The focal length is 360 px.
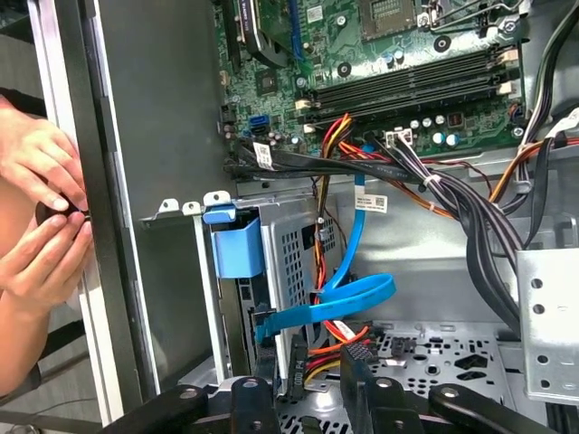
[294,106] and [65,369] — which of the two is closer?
[294,106]

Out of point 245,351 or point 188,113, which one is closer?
point 245,351

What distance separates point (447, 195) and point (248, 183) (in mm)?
193

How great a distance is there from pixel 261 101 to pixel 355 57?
90 mm

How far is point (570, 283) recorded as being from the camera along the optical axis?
0.130 metres

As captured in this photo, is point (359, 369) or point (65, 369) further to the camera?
point (65, 369)

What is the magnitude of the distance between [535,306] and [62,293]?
49.0 centimetres

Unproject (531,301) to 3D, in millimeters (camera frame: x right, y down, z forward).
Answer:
(94, 31, 136)

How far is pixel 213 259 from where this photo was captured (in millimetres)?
208

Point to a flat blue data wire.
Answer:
[355,297]

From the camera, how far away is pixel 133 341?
211 millimetres

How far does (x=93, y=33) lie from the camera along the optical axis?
0.202 metres

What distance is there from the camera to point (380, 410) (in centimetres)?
9.6

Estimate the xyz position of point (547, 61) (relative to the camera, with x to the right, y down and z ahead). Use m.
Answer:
(0.173, -0.107, 0.236)

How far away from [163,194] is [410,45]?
0.706 feet

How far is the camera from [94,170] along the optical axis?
20.6cm

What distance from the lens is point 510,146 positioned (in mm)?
259

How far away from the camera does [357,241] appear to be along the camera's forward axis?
267mm
